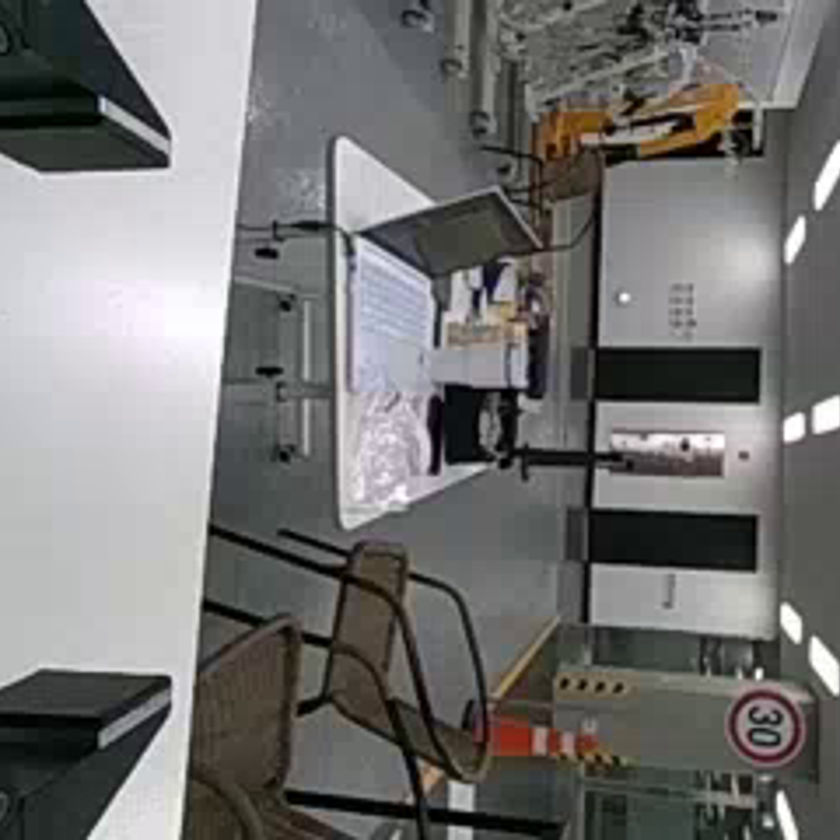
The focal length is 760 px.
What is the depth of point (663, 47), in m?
4.04
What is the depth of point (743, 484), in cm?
1005.0
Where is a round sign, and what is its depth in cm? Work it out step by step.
Position in the image: (764, 722)
Edge pixels: (738, 700), (792, 754)
Size in the image = √((792 - 738)² + (754 - 700)²) = 76 px
Actual size ≈ 45.2 cm
Depth = focal length × actual size / size in the image = 760 × 45.2 / 76 = 452.0 cm
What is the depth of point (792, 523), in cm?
927.6
